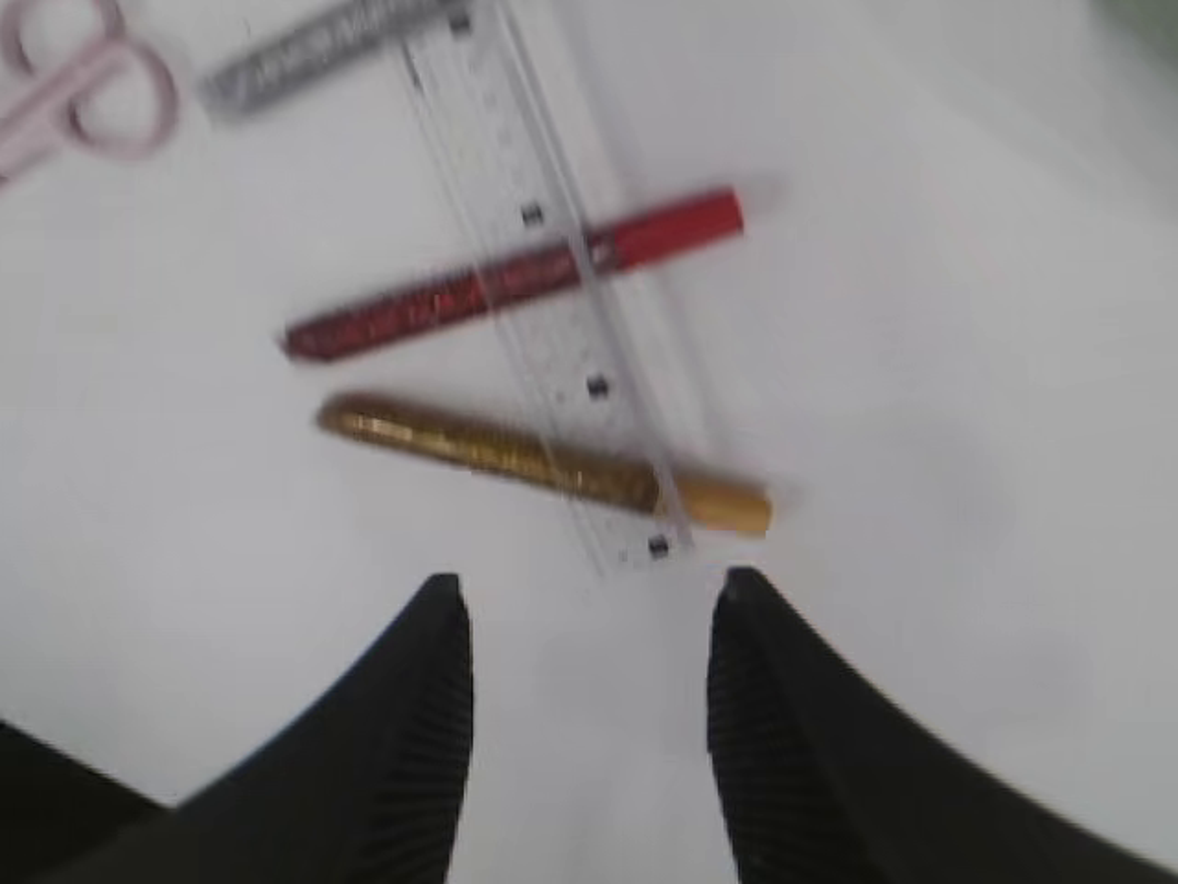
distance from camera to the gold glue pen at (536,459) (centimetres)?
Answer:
25.2
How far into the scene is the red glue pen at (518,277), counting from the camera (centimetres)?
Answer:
24.0
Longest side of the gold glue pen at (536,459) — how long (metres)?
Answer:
0.130
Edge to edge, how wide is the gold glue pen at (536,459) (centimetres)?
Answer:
1.3
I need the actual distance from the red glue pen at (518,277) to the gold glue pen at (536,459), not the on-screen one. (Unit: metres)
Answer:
0.051
